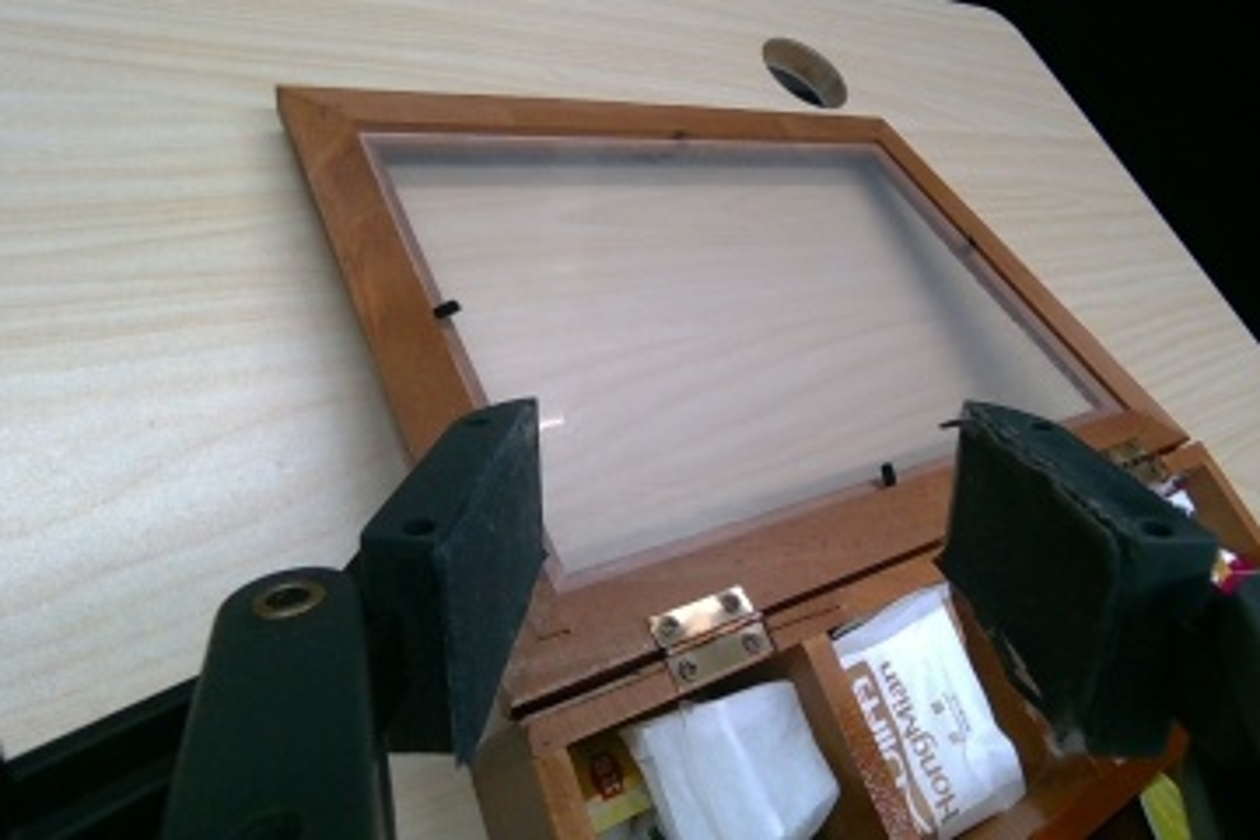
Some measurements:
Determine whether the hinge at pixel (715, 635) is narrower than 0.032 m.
Yes.
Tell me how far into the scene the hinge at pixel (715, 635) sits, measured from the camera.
Depth: 0.154 m.
